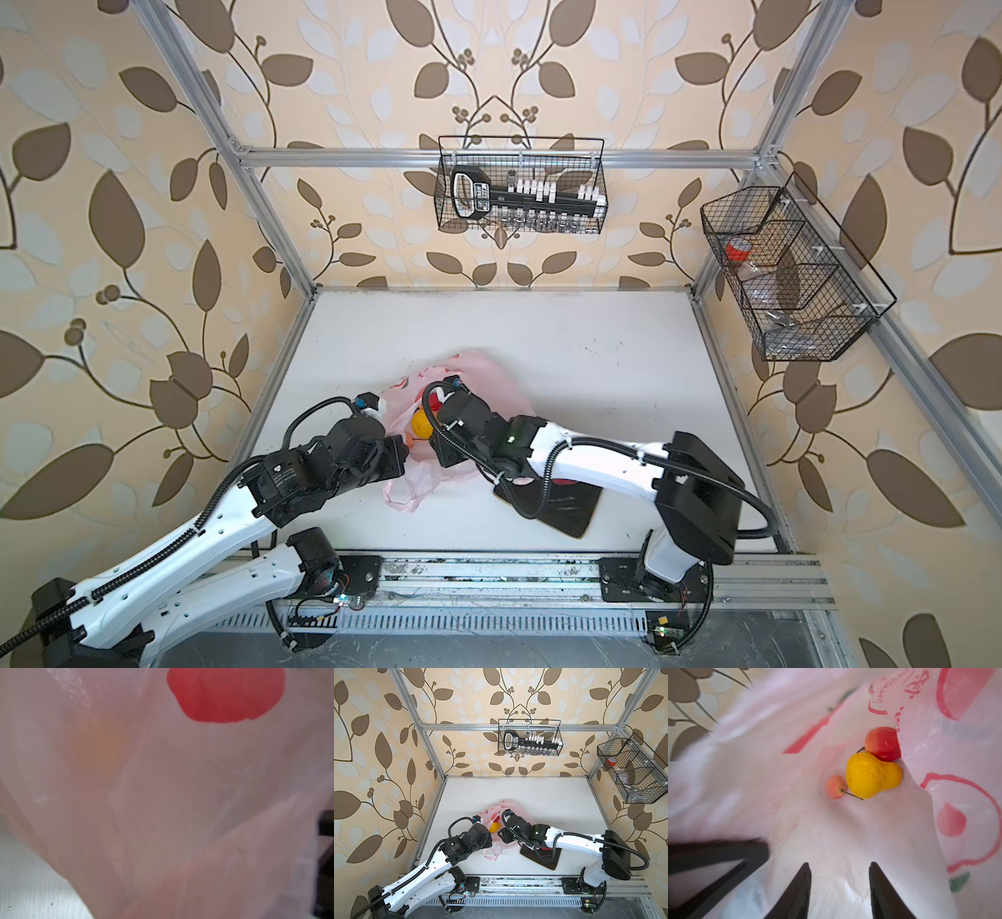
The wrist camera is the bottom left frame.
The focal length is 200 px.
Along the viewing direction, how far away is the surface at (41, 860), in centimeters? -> ~18.4 cm.
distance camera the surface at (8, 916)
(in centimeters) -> ~16.4 cm.
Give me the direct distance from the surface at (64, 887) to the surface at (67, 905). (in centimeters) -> ~1.8 cm.
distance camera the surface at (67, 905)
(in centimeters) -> ~19.6 cm.
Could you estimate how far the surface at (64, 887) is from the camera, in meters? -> ~0.195 m.
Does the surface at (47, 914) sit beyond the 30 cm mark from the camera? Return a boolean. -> False
